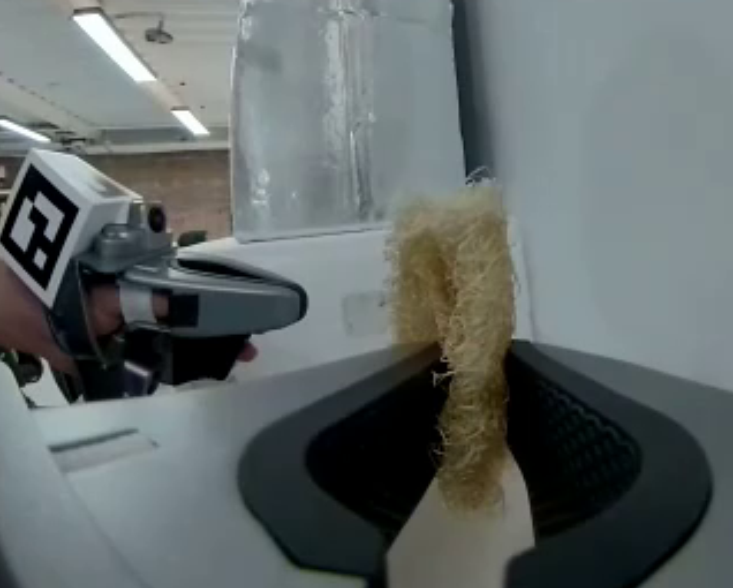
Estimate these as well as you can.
How do the point at column 605, row 114 and the point at column 328, row 266 compare, which is closer to the camera?
the point at column 605, row 114
Measure how far the point at column 328, row 266 and the point at column 605, row 114 are from each other.
39.0 centimetres
If I'm looking through this camera, how far away is the point at column 284, row 169?
48.2 centimetres
The point at column 570, row 370 is how far from the camera?
8.2 centimetres
What's the as-the-crow-flies distance from the point at column 459, row 51 to the point at column 360, row 26?
24.4 centimetres
How far off is the point at column 711, row 222 from whoever took this picture?
21.4 centimetres
Is the point at column 459, row 51 less than 100 centimetres from the camera? Answer yes or no.
yes
